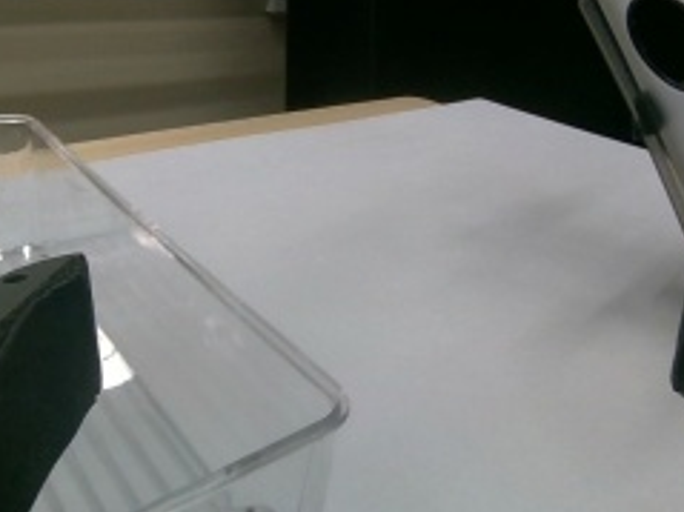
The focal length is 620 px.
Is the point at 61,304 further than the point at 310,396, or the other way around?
the point at 310,396

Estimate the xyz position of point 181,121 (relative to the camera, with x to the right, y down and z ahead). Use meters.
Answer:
(-0.480, -0.404, 1.834)

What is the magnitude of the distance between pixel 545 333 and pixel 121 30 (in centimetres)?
156.4

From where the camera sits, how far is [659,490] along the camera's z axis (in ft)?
0.763

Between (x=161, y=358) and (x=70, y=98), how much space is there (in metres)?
1.531

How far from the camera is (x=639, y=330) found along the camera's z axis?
332 mm

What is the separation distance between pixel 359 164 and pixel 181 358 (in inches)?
12.65

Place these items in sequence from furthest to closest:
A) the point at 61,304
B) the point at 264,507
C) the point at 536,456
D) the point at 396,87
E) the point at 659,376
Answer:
the point at 396,87 → the point at 659,376 → the point at 536,456 → the point at 264,507 → the point at 61,304

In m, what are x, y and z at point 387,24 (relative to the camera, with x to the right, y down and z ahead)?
(0.120, -0.610, 1.617)

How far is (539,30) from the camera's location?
1441 mm

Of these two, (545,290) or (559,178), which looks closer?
(545,290)

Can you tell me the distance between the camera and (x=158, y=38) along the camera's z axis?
5.472 ft

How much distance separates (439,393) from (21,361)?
0.217 metres

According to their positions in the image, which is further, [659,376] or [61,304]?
[659,376]

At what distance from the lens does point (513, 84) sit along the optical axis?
1.528 metres

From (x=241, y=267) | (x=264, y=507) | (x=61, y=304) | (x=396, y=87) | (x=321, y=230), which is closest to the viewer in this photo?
(x=61, y=304)

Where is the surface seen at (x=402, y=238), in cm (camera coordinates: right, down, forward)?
(3.8, -1.1, 39.5)

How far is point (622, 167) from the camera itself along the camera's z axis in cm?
57.3

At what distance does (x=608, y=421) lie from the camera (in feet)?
0.863

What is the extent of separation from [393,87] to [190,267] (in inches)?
63.76

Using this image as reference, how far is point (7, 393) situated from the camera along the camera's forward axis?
0.067 m

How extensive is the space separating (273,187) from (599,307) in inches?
9.05

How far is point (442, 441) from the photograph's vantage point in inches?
9.50
